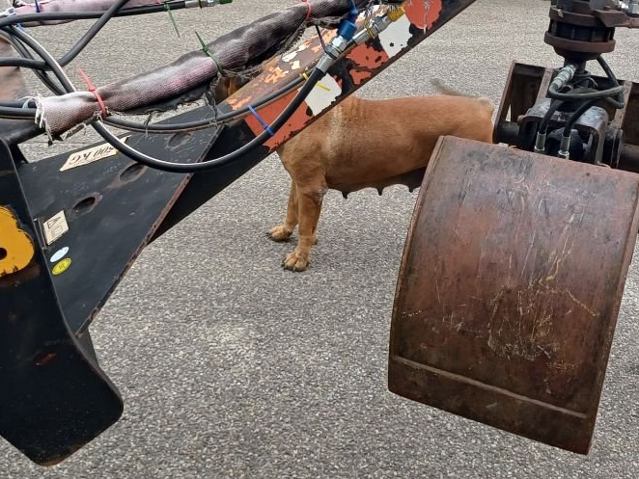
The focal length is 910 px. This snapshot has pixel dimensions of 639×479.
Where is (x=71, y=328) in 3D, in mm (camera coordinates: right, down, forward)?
(-612, 217, 2287)

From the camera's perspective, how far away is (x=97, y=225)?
8.51 ft

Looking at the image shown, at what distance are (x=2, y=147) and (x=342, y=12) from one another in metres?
0.93

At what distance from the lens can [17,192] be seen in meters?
1.90

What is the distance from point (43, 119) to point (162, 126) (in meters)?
0.35

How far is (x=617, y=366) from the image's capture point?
3.78 m

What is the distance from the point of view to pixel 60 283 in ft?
7.98

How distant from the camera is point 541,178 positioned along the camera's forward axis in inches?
96.1

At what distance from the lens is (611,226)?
234 centimetres

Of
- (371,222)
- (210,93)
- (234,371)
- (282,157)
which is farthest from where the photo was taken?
(371,222)

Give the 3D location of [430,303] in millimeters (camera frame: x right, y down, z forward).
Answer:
(290, 164, 2418)

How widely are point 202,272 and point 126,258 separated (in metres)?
1.90

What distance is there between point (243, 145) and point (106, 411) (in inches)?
29.5

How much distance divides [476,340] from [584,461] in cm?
106

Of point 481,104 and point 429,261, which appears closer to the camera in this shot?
point 429,261

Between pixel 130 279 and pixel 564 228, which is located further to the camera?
pixel 130 279

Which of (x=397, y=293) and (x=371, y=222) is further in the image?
(x=371, y=222)

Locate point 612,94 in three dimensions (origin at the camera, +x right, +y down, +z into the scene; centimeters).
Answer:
(97, -48, 300)

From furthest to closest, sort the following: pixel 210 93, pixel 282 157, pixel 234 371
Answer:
pixel 282 157, pixel 234 371, pixel 210 93

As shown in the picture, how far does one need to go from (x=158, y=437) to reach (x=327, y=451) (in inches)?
22.5

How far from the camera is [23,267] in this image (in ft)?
6.57

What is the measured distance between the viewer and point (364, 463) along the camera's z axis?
122 inches

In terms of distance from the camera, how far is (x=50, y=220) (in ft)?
8.95
